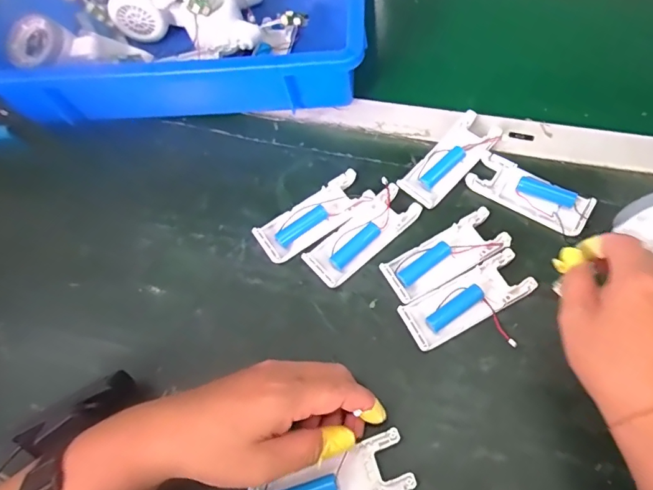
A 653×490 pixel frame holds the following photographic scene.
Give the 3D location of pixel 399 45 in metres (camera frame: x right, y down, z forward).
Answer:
(0.119, -0.316, 0.717)

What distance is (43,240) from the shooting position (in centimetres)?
44.9

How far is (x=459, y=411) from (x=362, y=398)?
7.8 centimetres

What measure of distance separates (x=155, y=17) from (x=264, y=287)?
32.9 cm

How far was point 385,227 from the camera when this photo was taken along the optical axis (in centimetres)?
39.4

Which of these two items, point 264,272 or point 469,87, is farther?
point 469,87

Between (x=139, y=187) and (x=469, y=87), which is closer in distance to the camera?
(x=139, y=187)

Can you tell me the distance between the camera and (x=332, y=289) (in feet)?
1.246

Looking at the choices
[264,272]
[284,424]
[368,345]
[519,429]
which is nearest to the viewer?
[284,424]

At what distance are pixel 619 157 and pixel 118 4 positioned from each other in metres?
0.527

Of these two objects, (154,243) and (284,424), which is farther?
(154,243)

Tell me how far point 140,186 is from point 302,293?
0.625 feet

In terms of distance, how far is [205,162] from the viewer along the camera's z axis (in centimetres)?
45.2

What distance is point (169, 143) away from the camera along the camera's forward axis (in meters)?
0.462

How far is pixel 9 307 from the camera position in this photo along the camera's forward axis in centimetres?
42.3

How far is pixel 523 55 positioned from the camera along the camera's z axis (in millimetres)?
755

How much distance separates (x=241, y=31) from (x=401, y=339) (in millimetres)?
337

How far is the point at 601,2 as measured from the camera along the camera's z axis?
70.1 centimetres

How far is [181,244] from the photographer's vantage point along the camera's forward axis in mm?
422

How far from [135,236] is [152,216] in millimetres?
23

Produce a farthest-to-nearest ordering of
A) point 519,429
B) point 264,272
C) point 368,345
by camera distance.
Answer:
point 264,272, point 368,345, point 519,429

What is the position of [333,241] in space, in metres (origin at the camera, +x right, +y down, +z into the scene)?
(0.008, -0.002, 0.397)

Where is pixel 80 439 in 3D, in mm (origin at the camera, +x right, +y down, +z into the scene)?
(-147, 119, 296)
